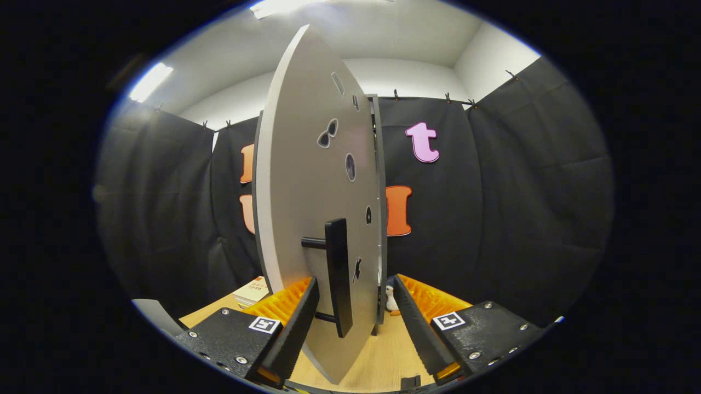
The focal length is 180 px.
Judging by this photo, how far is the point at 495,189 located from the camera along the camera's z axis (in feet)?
2.624

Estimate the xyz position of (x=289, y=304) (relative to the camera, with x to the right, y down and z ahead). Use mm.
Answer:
(-46, 81, 102)

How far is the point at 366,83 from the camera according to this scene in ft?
4.341

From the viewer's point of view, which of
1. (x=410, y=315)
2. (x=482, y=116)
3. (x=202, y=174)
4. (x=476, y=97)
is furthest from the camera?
(x=476, y=97)

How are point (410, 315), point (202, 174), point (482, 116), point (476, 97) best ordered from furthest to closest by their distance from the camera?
1. point (476, 97)
2. point (202, 174)
3. point (482, 116)
4. point (410, 315)

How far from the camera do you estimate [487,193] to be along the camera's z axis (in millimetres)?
855

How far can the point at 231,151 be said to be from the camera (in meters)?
1.067

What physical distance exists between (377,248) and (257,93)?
1.824 m

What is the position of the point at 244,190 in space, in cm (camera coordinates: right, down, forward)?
(-73.2, -10.3, 103.7)

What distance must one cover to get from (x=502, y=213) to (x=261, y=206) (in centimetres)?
109.3

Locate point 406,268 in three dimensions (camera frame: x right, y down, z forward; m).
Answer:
(0.307, 0.435, 0.967)

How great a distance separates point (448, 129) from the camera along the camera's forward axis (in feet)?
2.989

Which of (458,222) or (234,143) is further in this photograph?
(234,143)

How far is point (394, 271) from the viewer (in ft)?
3.218

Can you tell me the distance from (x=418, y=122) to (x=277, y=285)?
1137 millimetres

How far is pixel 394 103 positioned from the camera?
37.90 inches

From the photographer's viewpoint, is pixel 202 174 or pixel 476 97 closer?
pixel 202 174

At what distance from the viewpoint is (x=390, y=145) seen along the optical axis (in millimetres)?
968

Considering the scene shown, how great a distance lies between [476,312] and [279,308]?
12.0 centimetres

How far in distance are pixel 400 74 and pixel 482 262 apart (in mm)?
1992

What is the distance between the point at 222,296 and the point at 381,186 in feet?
4.532

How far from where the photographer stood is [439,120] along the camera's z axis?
0.921 m

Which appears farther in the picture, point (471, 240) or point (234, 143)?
point (234, 143)
